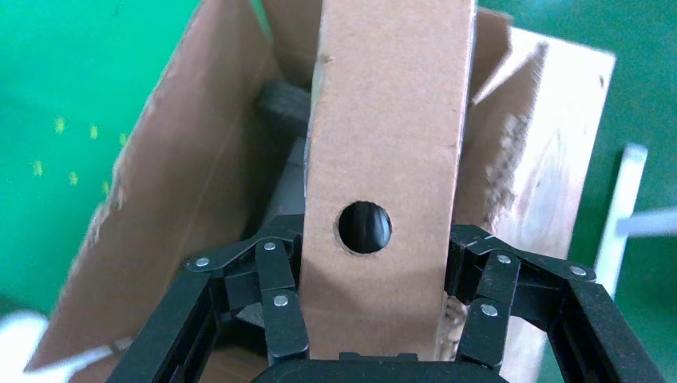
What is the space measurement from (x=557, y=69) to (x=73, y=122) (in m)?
0.700

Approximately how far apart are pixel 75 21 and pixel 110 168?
0.232 meters

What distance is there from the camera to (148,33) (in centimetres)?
51.2

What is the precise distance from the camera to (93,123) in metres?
0.501

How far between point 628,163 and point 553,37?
0.671ft

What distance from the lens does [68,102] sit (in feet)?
1.652

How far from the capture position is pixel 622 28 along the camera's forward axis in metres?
0.493

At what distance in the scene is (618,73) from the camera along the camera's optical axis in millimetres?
487

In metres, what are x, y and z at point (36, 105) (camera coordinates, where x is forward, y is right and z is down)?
(0.504, -0.445, -0.131)

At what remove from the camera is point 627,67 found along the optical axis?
48.8 cm

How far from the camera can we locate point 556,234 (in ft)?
1.540

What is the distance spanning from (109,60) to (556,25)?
651 mm

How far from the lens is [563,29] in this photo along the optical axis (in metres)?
0.494

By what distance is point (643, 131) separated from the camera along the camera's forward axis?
47.9cm

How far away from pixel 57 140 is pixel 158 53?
0.630ft

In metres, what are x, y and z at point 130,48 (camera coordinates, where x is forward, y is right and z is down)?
(0.510, -0.311, -0.218)

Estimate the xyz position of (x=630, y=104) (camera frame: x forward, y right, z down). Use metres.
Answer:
(0.483, 0.406, -0.127)

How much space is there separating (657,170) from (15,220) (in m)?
0.901
